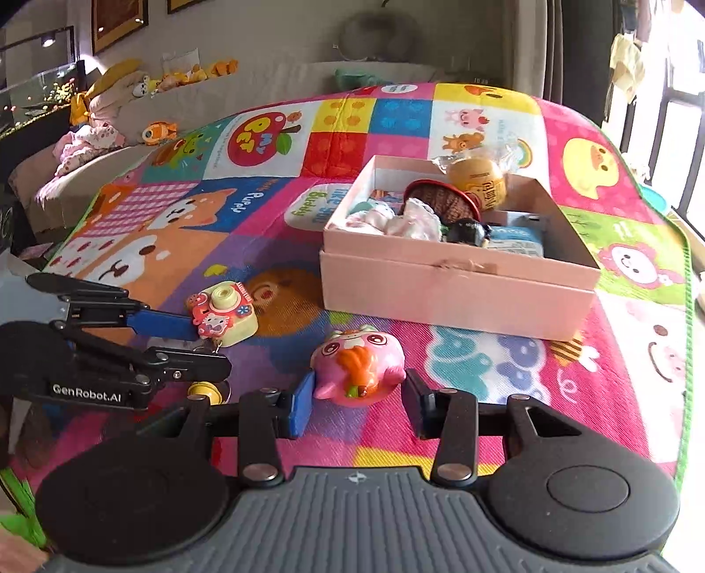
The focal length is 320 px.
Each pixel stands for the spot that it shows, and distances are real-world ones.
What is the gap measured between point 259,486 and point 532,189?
1.272ft

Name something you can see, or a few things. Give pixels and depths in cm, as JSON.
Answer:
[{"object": "pink pig toy", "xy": [358, 369], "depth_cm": 12.0}]

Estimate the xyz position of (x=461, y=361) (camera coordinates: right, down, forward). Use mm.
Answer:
(72, 43, 214)

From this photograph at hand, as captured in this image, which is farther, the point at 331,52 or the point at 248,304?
the point at 331,52

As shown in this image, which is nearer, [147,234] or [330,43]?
[147,234]

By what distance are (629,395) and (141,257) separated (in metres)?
0.495

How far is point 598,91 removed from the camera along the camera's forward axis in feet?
2.331

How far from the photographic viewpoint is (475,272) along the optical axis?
205 millimetres

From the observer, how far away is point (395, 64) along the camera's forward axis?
0.980 metres

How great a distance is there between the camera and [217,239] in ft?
1.127

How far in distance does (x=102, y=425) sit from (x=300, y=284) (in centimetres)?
19.9

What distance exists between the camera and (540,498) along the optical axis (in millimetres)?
45

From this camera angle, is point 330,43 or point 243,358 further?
point 330,43

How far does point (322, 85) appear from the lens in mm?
1062

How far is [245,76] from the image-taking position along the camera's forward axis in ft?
3.688

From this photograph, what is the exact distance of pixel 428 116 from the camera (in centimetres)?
48.0

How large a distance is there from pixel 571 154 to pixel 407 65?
2.724ft

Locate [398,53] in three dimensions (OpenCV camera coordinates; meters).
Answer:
(0.162, -0.946, 1.005)
